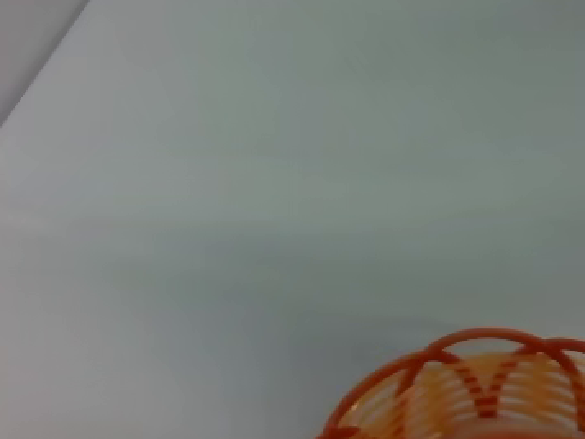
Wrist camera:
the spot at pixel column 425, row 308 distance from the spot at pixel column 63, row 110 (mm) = 207
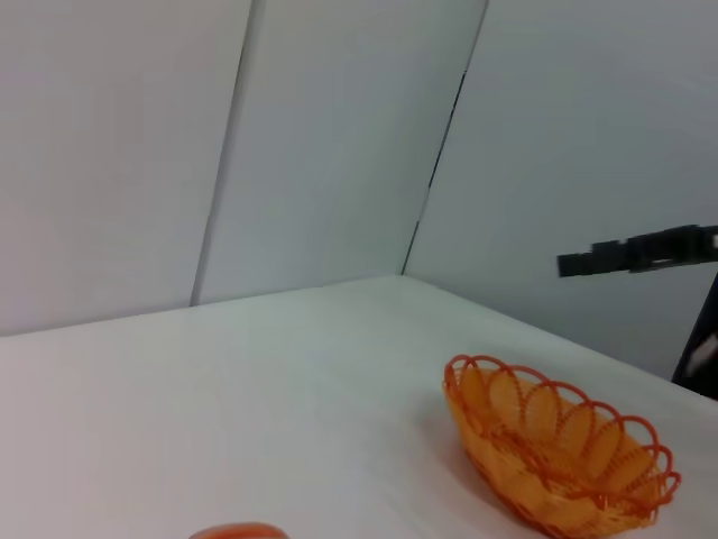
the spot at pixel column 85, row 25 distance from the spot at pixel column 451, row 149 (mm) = 584
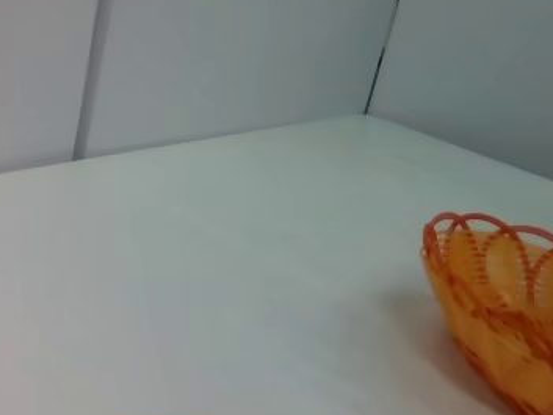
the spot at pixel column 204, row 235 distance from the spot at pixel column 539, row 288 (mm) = 191
